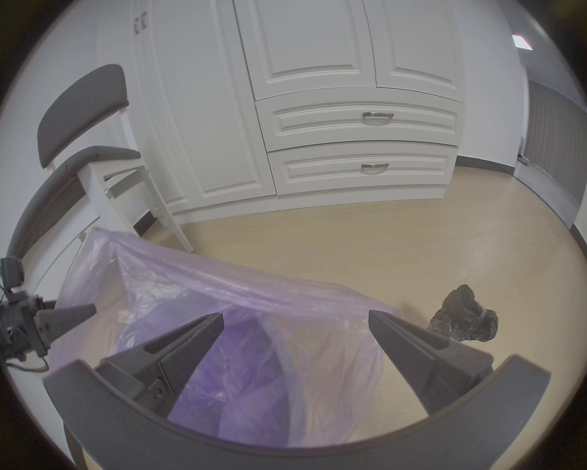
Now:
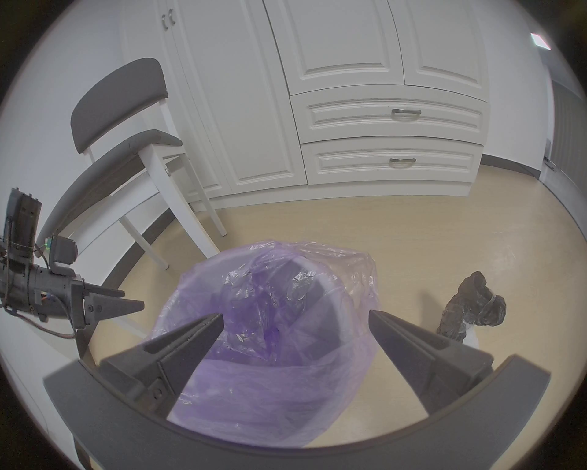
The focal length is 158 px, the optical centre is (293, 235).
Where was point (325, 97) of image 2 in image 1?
[292, 102]
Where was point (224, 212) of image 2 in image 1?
[190, 227]
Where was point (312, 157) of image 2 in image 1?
[280, 166]
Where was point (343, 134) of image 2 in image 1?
[311, 140]
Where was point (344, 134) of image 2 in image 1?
[312, 141]
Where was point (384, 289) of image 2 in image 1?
[361, 306]
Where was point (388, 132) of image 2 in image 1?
[359, 137]
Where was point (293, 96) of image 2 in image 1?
[259, 101]
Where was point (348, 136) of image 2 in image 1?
[317, 143]
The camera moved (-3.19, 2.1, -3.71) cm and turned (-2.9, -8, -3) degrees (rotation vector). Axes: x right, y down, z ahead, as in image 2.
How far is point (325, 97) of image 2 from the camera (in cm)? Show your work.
Same point in image 1: (292, 102)
Lens distortion: too large to triangulate
Depth ≈ 41.9 cm
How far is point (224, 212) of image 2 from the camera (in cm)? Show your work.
Same point in image 1: (190, 227)
Lens distortion: too large to triangulate
Depth ≈ 85.4 cm
